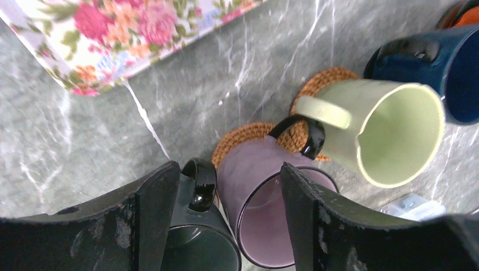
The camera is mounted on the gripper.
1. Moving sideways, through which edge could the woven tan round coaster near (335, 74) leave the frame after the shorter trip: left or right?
right
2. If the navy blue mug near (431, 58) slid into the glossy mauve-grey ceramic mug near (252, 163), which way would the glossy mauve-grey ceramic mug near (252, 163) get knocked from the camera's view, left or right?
left
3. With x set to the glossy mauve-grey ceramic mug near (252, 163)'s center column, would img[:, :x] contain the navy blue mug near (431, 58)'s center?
no
